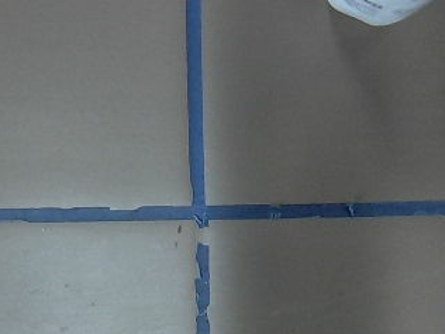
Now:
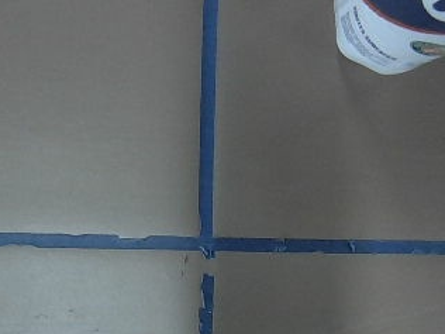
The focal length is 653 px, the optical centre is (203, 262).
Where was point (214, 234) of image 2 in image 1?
[207, 202]
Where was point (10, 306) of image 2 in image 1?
[5, 283]
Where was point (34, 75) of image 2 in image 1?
[16, 47]
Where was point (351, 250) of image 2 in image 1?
[350, 213]
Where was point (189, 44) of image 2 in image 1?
[172, 6]
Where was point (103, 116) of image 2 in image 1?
[88, 85]
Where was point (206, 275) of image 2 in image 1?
[200, 245]
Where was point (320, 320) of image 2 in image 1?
[320, 287]
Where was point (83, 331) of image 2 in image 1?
[79, 306]
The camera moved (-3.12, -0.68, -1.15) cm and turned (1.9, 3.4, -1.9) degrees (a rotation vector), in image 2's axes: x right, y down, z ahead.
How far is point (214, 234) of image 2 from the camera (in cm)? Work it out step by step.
In image 1: (207, 202)
Lens distortion: small
Corrected for the turn = (207, 202) rotated by (-1.9, -3.4, 1.9) degrees = (170, 223)
Disparity in x = 170 - 214 = -44 px
Pixels from centre = 170 - 203 = -33 px
Depth = (focal length * move right - pixels from centre * move ahead) / disparity = (653 * (-3.12) - (-33) * (-1.15)) / (-44) = (-2037.36 - 37.95) / (-44) = -2075.31 / (-44) = 47.2 cm
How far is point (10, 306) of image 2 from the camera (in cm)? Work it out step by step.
In image 1: (5, 283)
Lens distortion: small
Corrected for the turn = (5, 283) rotated by (-1.9, -3.4, 1.9) degrees = (-39, 298)
Disparity in x = -39 - 10 = -49 px
Pixels from centre = -39 - 203 = -242 px
Depth = (focal length * move right - pixels from centre * move ahead) / disparity = (653 * (-3.12) - (-242) * (-1.15)) / (-49) = (-2037.36 - 278.3) / (-49) = -2315.66 / (-49) = 47.3 cm
